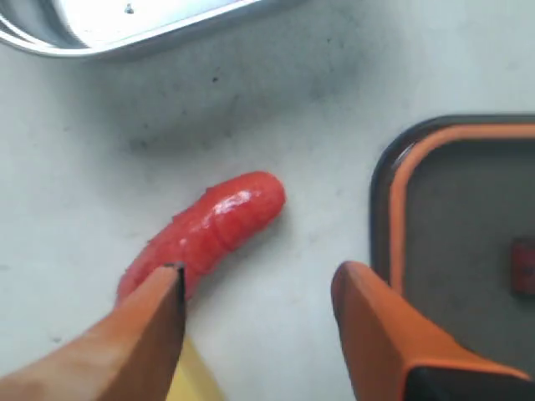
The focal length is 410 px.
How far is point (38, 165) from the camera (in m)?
0.179
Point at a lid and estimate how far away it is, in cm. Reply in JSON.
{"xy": [468, 226], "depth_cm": 20.5}
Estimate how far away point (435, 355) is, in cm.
7.3
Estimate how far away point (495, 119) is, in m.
0.199
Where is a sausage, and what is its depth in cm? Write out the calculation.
Pixel: (211, 228)
Endpoints: (175, 215), (218, 262)
Size in pixels = √((218 - 175)² + (262 - 215)²) = 64 px
True size ≈ 2.6 cm
Depth = focal length · true size / size in pixels = 410 · 2.6 / 64 = 16.7 cm
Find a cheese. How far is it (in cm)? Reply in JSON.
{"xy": [196, 378], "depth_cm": 17.4}
